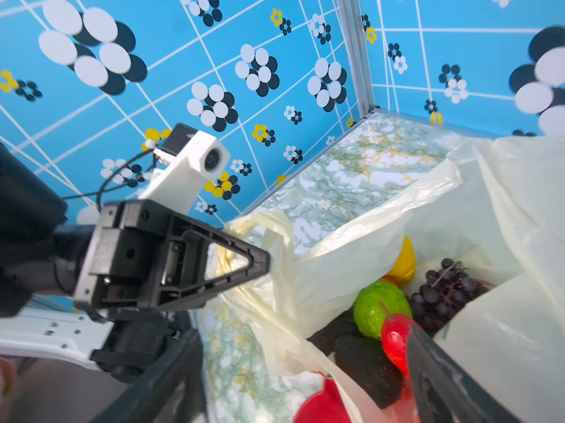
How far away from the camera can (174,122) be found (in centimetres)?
56.6

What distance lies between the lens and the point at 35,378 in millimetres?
617

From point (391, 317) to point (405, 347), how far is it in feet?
0.097

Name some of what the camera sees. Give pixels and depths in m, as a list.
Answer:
- red mango (394, 340): 0.237 m

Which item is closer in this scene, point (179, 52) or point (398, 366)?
point (398, 366)

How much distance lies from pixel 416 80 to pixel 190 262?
674 millimetres

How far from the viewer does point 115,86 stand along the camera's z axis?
494 millimetres

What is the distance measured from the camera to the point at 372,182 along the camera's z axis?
540mm

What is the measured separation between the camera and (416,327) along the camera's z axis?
9.1cm

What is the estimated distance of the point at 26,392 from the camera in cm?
60.3

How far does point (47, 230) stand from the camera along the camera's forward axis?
0.654 ft

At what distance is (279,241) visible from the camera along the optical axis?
0.632 feet

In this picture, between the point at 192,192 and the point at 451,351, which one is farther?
the point at 192,192

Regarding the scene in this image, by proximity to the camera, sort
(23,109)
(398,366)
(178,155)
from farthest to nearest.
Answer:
1. (23,109)
2. (398,366)
3. (178,155)

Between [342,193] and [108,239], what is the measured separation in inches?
18.87

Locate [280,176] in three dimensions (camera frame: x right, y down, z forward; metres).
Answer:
(0.001, -0.107, 0.765)

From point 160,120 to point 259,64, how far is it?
26.5 cm

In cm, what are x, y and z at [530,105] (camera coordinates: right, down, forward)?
(47.3, -19.0, 40.6)
